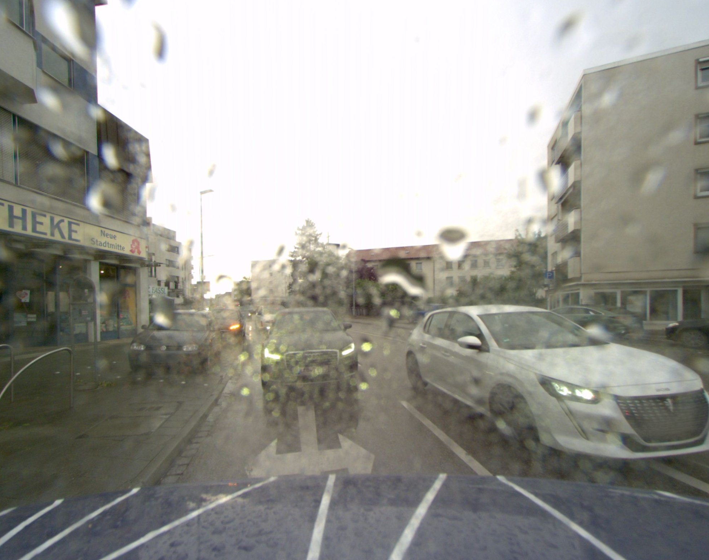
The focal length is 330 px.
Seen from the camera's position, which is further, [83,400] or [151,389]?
[151,389]

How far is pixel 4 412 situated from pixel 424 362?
637 centimetres

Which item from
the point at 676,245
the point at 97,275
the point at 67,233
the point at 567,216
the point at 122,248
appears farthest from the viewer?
the point at 567,216

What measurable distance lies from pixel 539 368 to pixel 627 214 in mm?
20579

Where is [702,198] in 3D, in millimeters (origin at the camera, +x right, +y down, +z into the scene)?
(17326, -3946, 18130)

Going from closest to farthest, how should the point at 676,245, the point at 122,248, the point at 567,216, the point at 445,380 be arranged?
1. the point at 445,380
2. the point at 122,248
3. the point at 676,245
4. the point at 567,216

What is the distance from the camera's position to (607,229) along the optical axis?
1934 centimetres

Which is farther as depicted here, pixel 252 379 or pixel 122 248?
pixel 122 248

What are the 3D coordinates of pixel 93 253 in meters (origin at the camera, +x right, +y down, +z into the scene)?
(-9.60, -0.96, 11.50)

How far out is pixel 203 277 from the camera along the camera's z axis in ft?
61.0

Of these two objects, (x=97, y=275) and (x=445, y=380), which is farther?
(x=97, y=275)

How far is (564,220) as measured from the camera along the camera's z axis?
2431cm

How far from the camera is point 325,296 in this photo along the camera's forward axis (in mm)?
48760

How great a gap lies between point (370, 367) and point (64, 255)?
10.6m

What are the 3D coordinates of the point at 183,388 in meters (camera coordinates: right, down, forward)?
(-3.54, 2.24, 6.35)

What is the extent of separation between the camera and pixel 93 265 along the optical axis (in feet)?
37.8

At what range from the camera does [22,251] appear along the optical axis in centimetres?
912

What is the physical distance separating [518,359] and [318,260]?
140 ft

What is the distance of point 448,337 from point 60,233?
1247 centimetres

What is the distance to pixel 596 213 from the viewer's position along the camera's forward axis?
64.2ft

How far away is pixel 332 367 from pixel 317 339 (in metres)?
0.88

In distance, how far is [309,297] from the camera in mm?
55524

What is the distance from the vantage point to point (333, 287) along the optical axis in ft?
154
